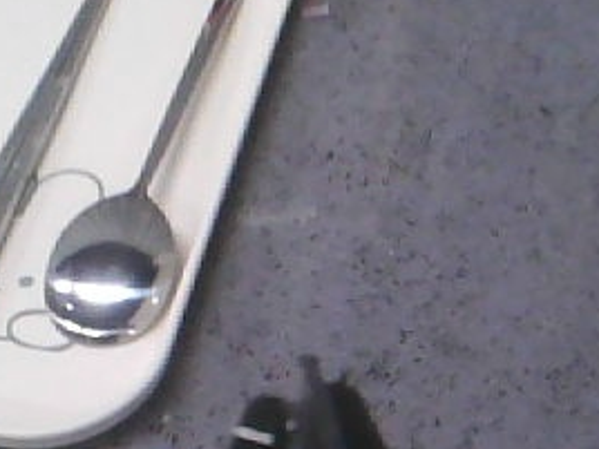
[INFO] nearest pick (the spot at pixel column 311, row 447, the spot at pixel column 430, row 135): spot at pixel column 311, row 447
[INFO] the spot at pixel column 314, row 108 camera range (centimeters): 38.8
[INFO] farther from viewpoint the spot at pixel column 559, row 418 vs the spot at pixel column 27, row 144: spot at pixel column 27, row 144
